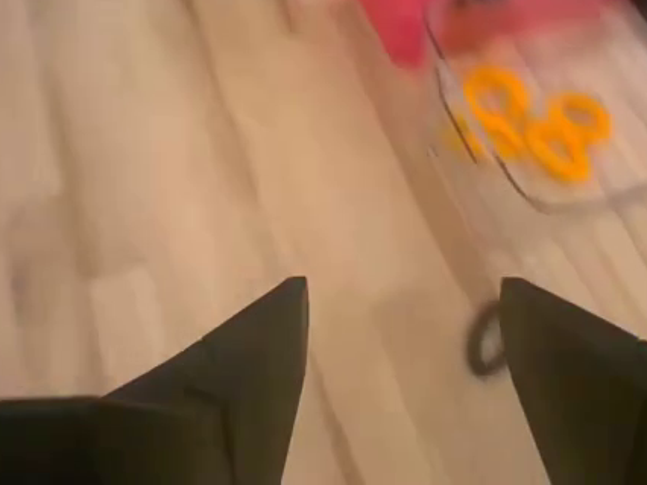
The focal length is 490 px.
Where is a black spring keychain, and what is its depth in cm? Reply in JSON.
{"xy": [486, 347], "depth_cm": 34.2}
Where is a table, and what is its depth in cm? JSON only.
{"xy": [108, 166], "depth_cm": 38.1}
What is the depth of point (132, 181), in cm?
37.8
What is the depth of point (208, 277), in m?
0.35
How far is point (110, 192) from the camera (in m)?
0.37
